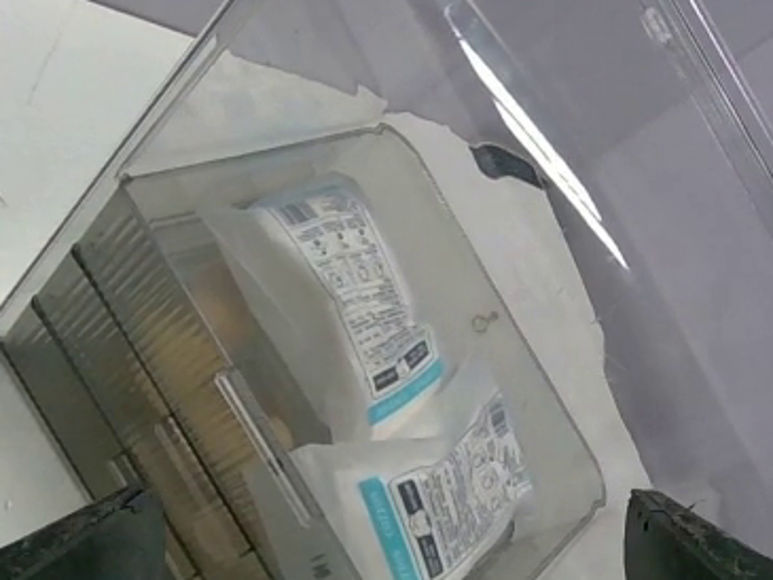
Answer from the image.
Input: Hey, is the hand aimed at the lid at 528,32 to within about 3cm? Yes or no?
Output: No.
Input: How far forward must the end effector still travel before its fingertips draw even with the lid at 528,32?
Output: 0.262m.
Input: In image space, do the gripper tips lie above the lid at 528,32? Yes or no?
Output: No.
